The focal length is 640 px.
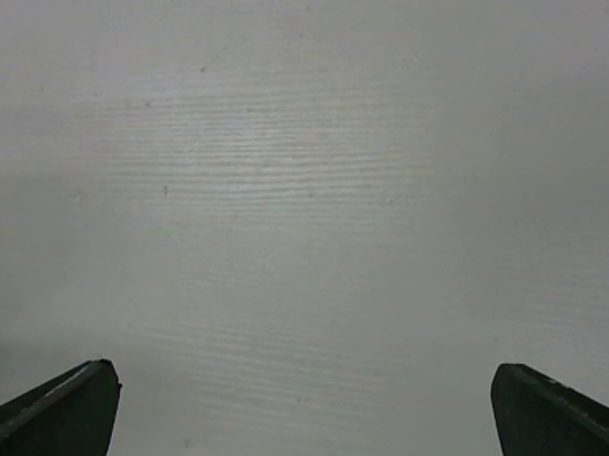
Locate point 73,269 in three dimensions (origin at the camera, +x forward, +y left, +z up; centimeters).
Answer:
(34.8, 12.7, -2.3)

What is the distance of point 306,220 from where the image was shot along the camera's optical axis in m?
0.32

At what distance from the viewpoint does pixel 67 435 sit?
119mm

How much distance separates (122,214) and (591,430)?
11.46 inches

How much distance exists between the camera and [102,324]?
1.106ft

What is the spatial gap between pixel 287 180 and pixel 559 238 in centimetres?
13.1

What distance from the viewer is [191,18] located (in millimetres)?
355

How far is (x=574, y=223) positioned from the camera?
282 millimetres

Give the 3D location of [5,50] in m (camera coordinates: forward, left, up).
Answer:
(0.387, 0.178, 0.105)

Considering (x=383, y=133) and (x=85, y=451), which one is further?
(x=383, y=133)

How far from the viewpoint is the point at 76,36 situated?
0.37 metres

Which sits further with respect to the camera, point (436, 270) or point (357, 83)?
point (357, 83)

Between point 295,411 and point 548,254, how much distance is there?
0.14 meters

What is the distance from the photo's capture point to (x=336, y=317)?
0.995 ft

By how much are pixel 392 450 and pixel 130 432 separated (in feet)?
0.45

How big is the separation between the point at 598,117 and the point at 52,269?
0.941ft

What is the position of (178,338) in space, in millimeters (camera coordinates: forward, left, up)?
(324, 64, -57)

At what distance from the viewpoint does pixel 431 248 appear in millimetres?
297

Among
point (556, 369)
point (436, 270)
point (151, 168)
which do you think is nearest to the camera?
point (556, 369)

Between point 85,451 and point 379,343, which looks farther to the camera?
point 379,343

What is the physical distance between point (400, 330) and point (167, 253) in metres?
0.13

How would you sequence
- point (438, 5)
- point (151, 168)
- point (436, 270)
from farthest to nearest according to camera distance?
point (151, 168) → point (438, 5) → point (436, 270)

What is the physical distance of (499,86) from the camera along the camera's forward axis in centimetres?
30.3
